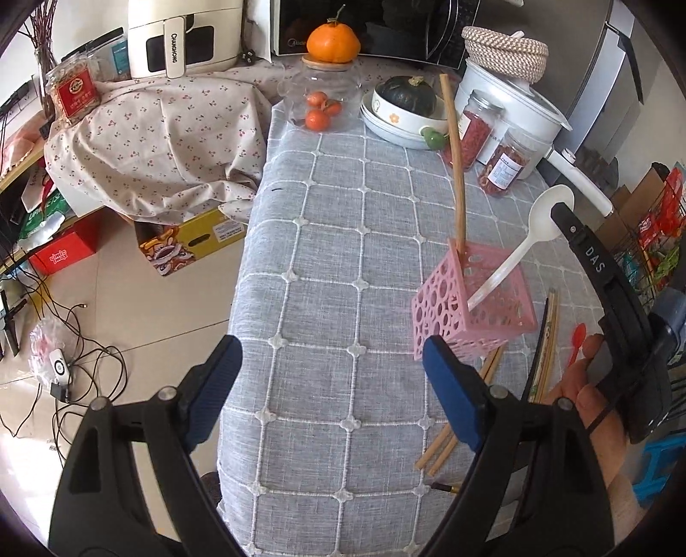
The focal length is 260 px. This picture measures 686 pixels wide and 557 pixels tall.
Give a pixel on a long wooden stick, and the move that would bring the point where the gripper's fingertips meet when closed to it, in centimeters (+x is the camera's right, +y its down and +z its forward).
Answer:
(457, 162), offset (7.4, -9.8, 0.3)

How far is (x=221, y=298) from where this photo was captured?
0.58 meters

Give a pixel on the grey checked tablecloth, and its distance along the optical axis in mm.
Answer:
(343, 265), 282 mm

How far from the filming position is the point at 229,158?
0.49 meters

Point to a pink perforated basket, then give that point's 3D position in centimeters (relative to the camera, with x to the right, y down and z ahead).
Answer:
(442, 299), at (8.8, 2.4, 19.4)

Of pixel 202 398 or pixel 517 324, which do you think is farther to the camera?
pixel 517 324

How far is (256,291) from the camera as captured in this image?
0.26 m

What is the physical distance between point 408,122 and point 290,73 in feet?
0.81

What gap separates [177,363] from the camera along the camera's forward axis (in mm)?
486

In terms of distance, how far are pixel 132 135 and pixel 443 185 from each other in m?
0.56

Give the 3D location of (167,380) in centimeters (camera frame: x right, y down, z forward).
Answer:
(-36.2, 24.5, 46.3)

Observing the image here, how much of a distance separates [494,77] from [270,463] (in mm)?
589

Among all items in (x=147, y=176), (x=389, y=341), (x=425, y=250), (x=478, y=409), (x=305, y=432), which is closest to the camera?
(x=478, y=409)

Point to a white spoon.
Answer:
(545, 214)

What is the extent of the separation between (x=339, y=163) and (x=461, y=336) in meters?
0.30

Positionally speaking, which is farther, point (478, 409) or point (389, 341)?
point (389, 341)

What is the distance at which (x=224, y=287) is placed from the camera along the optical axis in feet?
1.95

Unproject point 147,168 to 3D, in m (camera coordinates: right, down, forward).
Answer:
(-0.359, -0.198, 0.395)

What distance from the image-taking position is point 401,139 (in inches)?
15.34

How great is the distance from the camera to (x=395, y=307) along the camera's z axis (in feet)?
0.87

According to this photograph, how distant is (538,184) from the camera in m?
0.44
